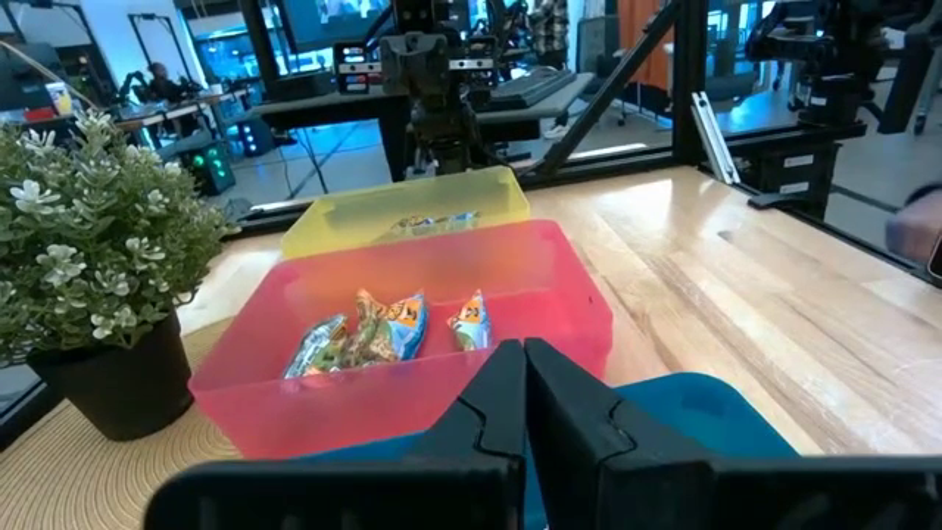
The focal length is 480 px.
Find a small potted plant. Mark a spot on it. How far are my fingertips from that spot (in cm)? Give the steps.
Where the fingertips would meet: at (518, 353), depth ≈ 11.0 cm
Small potted plant: at (112, 233), depth ≈ 29.7 cm
Forward = object depth - fingertip depth = 29.7 - 11.0 = 18.7 cm
Right of the fingertips ≈ -23.9 cm
Down from the fingertips ≈ -4.2 cm
Straight-line distance = sqrt(forward^2 + right^2 + down^2) = sqrt(18.7^2 + (-23.9)^2 + (-4.2)^2) = 30.6 cm
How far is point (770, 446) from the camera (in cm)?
19.1
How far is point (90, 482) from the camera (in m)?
0.318
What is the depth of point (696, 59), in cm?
68.5
